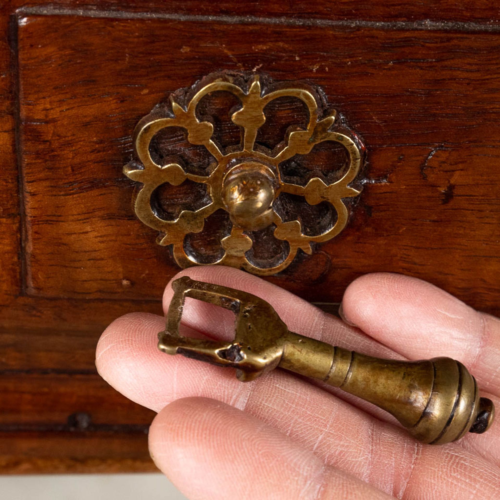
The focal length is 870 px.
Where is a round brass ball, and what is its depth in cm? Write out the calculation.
Location: (249, 195)
Edge pixels: (247, 162), (252, 230)
Size in the image = √((252 - 247)² + (230 - 162)²) = 68 px
True size ≈ 1.3 cm
Depth = focal length × true size / size in the image = 870 × 1.3 / 68 = 16.6 cm
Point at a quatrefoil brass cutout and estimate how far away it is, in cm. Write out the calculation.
Location: (244, 172)
Edge pixels: (124, 168), (356, 174)
Size in the image = √((356 - 124)² + (174 - 168)²) = 232 px
True size ≈ 4.3 cm
Depth = focal length × true size / size in the image = 870 × 4.3 / 232 = 16.1 cm
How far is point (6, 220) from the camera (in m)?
0.169
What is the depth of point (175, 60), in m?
0.154
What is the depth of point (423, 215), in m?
0.173
